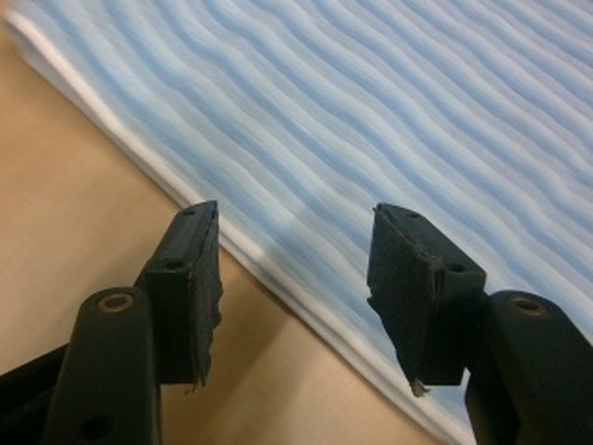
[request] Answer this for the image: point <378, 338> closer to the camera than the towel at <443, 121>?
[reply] yes
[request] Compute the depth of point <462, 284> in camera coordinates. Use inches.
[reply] The camera is 3.0 inches from point <462, 284>.
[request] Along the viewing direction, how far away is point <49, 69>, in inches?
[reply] Depth: 5.8 inches.
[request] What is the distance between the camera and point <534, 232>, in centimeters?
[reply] Depth: 17.3 centimeters.
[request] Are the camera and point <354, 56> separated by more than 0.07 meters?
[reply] yes
